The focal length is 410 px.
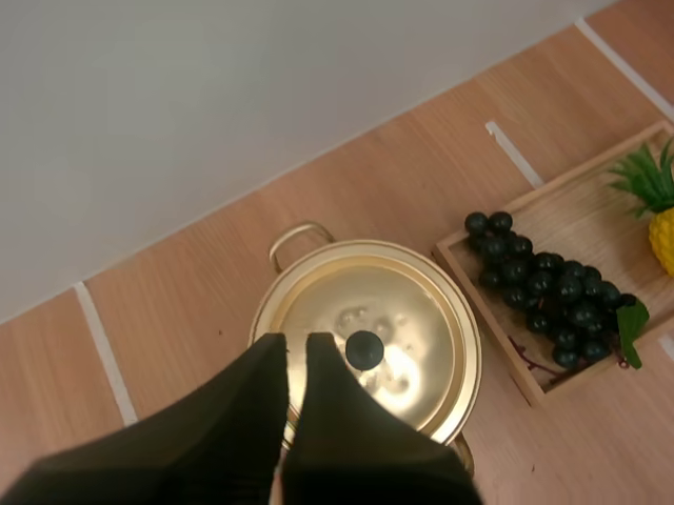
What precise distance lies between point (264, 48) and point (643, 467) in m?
0.437

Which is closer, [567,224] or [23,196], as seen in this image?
[23,196]

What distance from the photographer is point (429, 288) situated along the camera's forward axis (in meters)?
0.315

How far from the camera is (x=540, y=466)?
335 millimetres

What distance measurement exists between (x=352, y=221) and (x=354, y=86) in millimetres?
126

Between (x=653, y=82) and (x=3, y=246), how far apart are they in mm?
635

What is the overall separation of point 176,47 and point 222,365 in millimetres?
265

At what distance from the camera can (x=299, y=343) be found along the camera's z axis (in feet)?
1.009

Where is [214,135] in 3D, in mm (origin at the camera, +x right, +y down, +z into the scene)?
(-105, -94, 330)

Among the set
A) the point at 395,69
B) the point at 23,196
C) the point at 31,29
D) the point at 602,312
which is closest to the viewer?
the point at 31,29

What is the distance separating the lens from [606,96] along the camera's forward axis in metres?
0.435

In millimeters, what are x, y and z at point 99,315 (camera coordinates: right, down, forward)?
(-242, 63, 401)

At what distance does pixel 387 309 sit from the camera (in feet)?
1.014

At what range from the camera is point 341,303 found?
0.314m

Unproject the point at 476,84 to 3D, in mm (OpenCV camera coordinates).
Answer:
(146, -185, 451)

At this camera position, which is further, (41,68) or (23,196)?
(23,196)

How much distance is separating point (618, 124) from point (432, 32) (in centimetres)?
22.8

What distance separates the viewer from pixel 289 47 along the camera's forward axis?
292 mm

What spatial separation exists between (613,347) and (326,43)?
329 millimetres

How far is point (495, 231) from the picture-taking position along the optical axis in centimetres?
36.2

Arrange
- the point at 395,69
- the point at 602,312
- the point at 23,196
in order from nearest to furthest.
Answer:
the point at 23,196 < the point at 602,312 < the point at 395,69

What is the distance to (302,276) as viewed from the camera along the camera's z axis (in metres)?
0.318

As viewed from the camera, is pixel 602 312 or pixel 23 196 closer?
pixel 23 196
